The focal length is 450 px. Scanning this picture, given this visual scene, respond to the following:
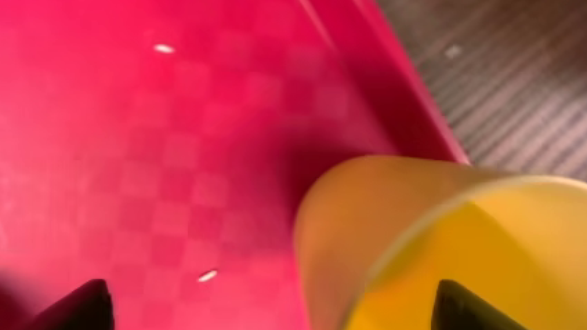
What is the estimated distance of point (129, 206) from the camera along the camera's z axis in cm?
15.4

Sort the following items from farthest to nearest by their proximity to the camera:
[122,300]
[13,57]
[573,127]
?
[573,127] > [122,300] > [13,57]

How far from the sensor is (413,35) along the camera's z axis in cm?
16.1

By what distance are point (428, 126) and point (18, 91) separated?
0.444ft

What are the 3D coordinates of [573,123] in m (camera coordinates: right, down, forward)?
(0.111, -0.017, 0.180)

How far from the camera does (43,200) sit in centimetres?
14.8

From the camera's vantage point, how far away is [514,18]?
0.167 metres

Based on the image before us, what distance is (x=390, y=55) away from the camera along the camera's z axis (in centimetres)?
14.4

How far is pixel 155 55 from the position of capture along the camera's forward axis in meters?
0.145

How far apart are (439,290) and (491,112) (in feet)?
0.330

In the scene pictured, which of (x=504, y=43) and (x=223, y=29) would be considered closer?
(x=223, y=29)

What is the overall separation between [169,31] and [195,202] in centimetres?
5.9

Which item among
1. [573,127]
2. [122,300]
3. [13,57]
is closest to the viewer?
[13,57]

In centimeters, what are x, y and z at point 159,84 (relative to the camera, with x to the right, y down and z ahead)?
(-4.5, -2.7, 14.7)

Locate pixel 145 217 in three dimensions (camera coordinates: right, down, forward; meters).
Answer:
(-0.052, 0.018, 0.155)

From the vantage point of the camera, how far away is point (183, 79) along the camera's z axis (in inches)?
5.84

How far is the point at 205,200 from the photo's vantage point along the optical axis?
0.158m

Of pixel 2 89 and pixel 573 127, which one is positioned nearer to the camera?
pixel 2 89

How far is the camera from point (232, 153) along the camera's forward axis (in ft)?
0.513

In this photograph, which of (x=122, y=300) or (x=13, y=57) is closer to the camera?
(x=13, y=57)

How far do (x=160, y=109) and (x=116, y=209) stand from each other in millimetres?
38

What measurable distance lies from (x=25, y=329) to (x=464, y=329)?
7.5 cm
